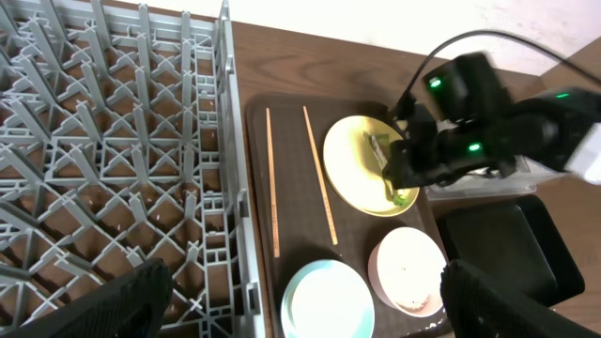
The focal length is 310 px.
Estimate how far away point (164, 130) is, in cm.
41.8
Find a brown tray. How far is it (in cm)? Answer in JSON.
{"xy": [362, 228], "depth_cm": 47.5}
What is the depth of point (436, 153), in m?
0.379
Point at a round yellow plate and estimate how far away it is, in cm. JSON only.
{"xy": [353, 172], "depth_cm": 51.1}
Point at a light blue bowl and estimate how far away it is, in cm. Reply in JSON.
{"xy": [362, 295], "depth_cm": 38.8}
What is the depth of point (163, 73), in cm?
45.5
